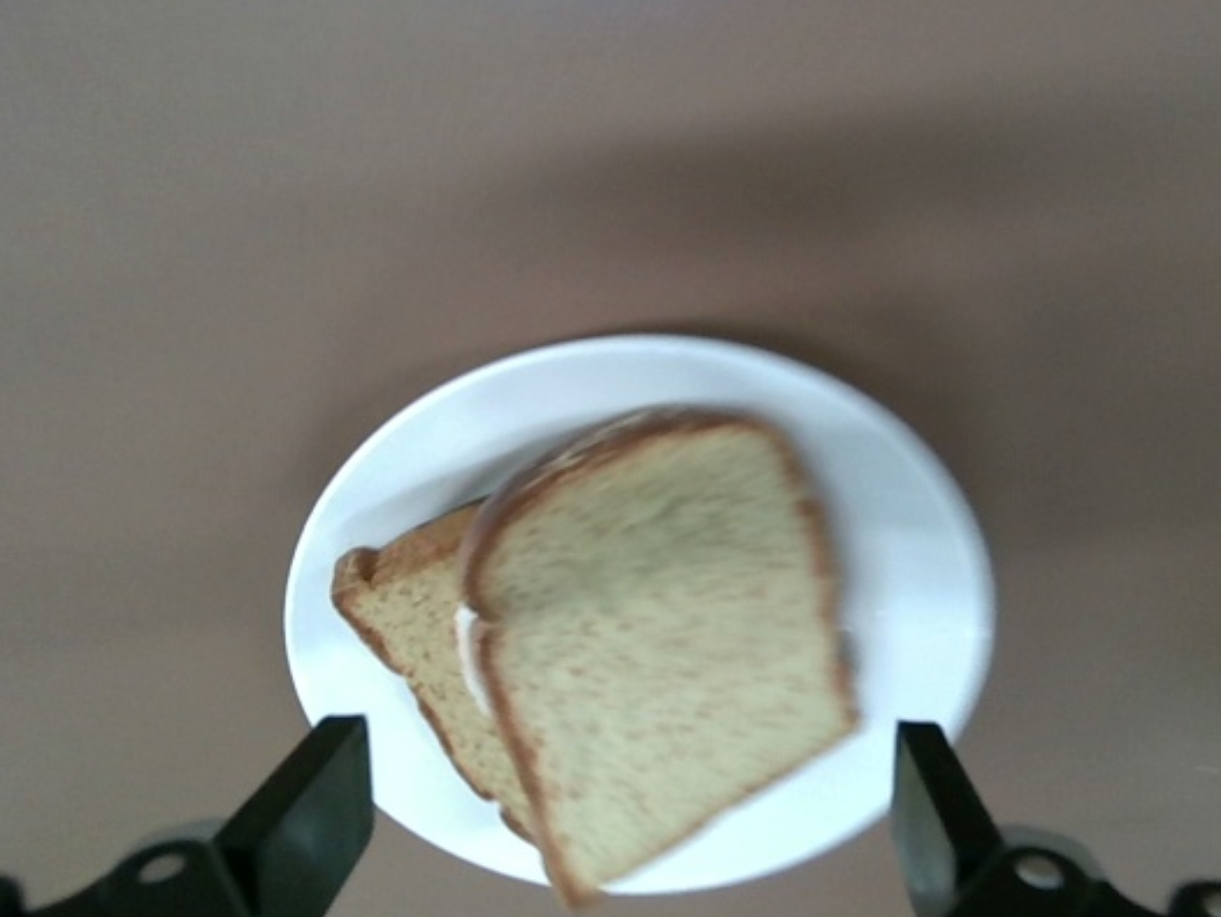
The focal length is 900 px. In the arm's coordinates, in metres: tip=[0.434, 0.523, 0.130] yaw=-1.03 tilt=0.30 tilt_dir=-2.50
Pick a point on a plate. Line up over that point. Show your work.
Plate: at (918, 586)
Spot straight below the gripper: (646, 494)
Gap right in the image ~ 0.086 m
Gap up in the image ~ -0.047 m
Image right, in the arm's axes = (cos(yaw), sin(yaw)) = (cos(-1.03), sin(-1.03)) = (0.515, -0.857)
Image up, in the arm's axes = (-sin(yaw), cos(yaw)) = (0.857, 0.515)
Move = gap right * image right + gap up * image up = 0.086 * (0.515, -0.857) + (-0.047) * (0.857, 0.515) = (0.004, -0.098) m
Target = tip + move = (0.434, 0.523) + (0.004, -0.098) = (0.438, 0.425) m
Length of the move = sqrt(0.004**2 + (-0.098)**2) = 0.098 m
Lined up already (within 0.02 m)? 0.098 >= 0.02, so no
